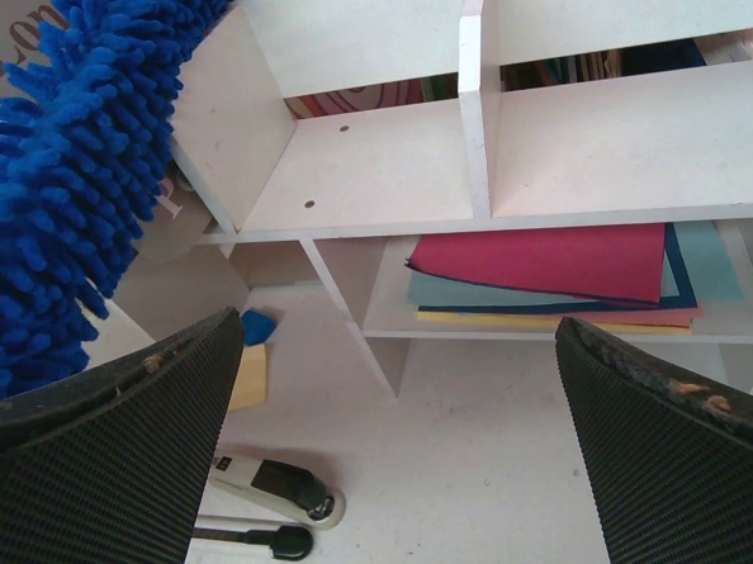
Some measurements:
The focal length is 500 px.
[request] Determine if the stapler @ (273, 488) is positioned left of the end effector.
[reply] Yes
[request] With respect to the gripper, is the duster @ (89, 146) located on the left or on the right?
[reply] Left
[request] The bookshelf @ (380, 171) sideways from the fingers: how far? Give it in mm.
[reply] Left 18 millimeters
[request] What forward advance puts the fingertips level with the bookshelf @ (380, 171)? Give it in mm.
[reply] 209 millimeters
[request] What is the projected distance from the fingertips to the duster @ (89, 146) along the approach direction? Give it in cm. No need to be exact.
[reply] 11 centimeters
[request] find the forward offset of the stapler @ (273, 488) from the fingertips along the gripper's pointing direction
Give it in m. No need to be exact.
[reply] 0.05 meters
